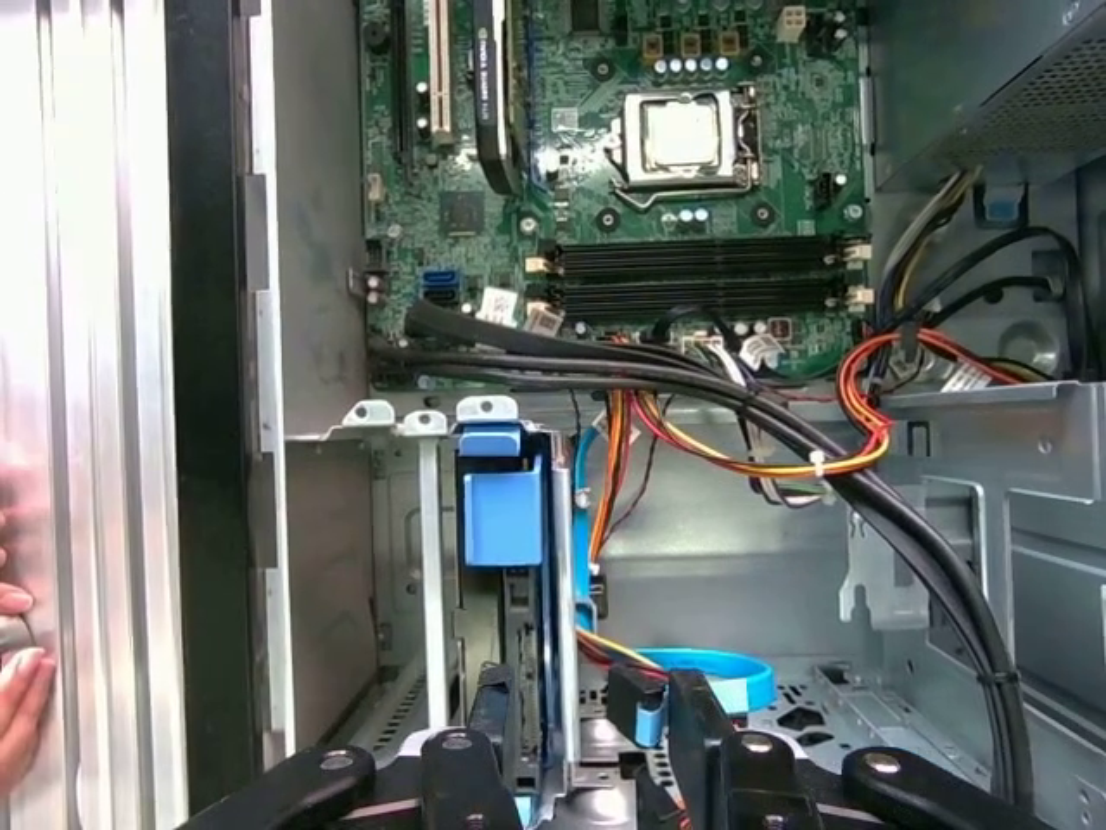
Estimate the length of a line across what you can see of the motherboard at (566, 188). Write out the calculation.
Actual size ≈ 24.5 cm
Edge pixels: (365, 188), (864, 188)
Size in the image = 864 - 365 = 499 px
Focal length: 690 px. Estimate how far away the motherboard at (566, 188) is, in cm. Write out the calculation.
Depth = focal length × actual size / size in the image = 690 × 24.5 / 499 = 33.9 cm
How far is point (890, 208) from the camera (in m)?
0.340
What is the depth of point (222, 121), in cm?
18.1
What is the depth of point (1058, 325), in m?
0.333
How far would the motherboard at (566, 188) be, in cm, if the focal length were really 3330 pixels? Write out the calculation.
Depth = focal length × actual size / size in the image = 3330 × 24.5 / 499 = 163.5 cm
